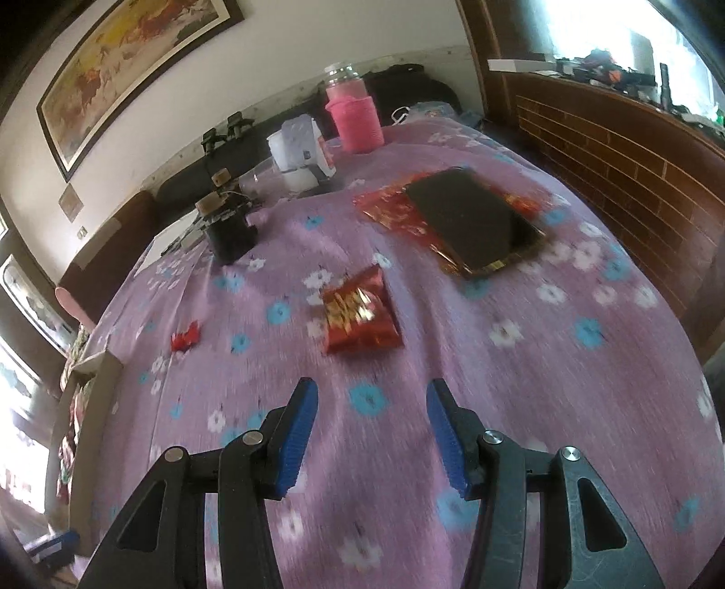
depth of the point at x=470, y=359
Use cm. approximately 15.5 centimeters
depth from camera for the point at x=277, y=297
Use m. approximately 0.248 meters
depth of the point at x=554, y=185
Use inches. approximately 8.6 inches
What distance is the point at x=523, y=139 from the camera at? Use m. approximately 0.891 meters
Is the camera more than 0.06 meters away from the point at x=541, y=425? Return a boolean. true
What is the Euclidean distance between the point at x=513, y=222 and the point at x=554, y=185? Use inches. approximately 3.6 inches
